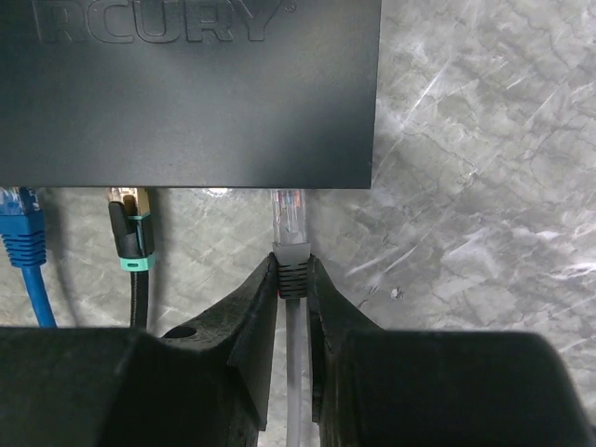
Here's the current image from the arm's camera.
Where along the depth axis is pixel [278, 98], counting from the camera (centimeters)? A rough figure will do. Reply in plain English. Answer: The camera is 11 cm from pixel [278, 98].
how far between pixel [371, 138] and pixel [59, 247]
Use centimeters. A rough figure will do. Reply in plain English. Answer: They're about 14 cm apart.
I'd like to know the distance between pixel [64, 88] and pixel [236, 297]. Use centimeters. A rough figure will do. Reply in plain English. Answer: I get 9 cm.
Depth of pixel [236, 297] from the viewer (centimeters)? A rough figure will do. Reply in plain English. Answer: Somewhere near 10 cm.
How far back from the lens is pixel [64, 88] (centimeters)? A rough figure will do. Reply in plain English. Answer: Estimated at 11 cm.
Would you say pixel [575, 331] lies more than 30 cm from where the camera is? Answer: No
Please give distance of pixel [575, 331] from pixel [278, 98]. Use centimeters. A rough figure will do. Reply in plain English. Answer: Close to 16 cm.
